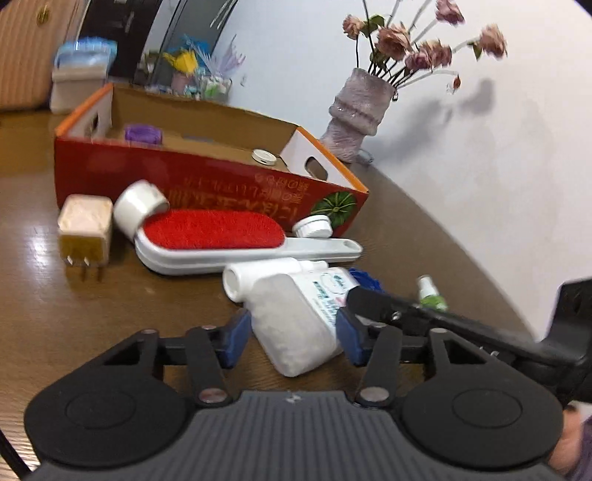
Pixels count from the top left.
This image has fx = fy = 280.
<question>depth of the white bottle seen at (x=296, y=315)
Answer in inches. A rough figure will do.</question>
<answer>7 inches</answer>
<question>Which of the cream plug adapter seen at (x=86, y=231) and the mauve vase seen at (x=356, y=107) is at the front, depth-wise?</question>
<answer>the cream plug adapter</answer>
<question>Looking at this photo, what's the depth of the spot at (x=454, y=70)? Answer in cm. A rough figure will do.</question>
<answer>57 centimeters</answer>
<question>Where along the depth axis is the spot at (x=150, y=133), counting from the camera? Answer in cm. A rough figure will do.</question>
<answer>31 centimeters</answer>
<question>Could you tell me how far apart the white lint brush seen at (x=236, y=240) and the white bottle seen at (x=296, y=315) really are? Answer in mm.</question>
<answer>79 millimeters</answer>
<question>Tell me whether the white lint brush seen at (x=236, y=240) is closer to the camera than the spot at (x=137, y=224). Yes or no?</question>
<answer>no</answer>
